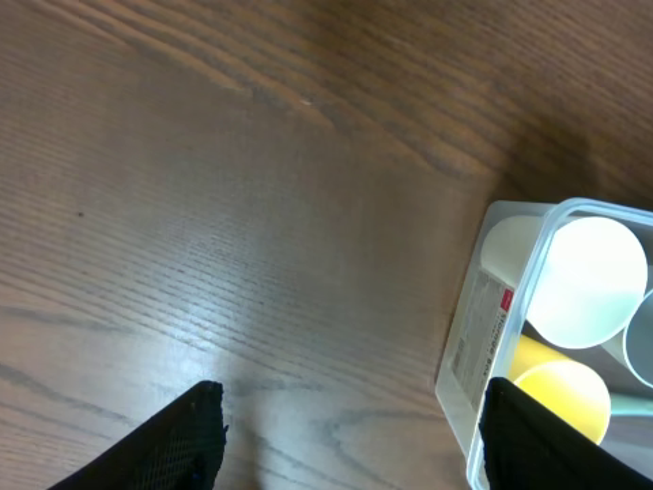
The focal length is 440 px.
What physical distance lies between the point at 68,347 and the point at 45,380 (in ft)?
0.099

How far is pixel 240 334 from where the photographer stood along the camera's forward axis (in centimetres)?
32.5

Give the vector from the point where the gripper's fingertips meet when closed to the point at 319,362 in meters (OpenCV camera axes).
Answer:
(-0.008, 0.055, 0.241)

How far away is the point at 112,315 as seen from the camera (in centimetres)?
31.3

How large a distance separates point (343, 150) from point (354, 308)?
4.54 inches

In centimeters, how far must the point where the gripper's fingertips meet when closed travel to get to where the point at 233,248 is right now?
23.0

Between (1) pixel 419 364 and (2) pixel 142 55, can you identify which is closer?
(2) pixel 142 55

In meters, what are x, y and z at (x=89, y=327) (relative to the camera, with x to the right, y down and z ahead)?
(-0.166, 0.058, 0.313)

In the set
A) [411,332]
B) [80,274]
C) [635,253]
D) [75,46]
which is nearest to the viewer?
[635,253]

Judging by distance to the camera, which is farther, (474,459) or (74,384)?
(74,384)

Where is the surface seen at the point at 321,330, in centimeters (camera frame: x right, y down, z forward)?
(-0.3, 6.4, 33.1)

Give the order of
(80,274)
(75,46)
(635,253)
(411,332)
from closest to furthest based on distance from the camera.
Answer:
1. (635,253)
2. (75,46)
3. (80,274)
4. (411,332)

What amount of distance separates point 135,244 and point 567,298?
0.278 meters

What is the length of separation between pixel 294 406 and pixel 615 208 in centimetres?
25.6

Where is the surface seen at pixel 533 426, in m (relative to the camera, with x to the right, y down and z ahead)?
(0.033, 0.029, 0.069)

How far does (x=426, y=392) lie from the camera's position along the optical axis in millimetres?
351

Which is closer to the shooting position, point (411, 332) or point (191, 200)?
point (191, 200)

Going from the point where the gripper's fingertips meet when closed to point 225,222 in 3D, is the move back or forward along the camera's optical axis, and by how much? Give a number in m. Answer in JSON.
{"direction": "forward", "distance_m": 0.213}

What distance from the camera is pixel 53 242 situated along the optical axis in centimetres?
30.0

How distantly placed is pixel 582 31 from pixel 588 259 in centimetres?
17.3

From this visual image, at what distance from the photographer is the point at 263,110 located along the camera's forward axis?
0.969 feet

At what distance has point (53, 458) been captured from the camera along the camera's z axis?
330 mm

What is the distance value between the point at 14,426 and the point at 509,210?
388mm

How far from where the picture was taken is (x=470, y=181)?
0.319 m

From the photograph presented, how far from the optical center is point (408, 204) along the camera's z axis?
0.318 meters

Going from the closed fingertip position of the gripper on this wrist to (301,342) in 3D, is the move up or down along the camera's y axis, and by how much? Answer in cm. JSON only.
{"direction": "down", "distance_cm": 3.9}

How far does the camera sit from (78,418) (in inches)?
12.83
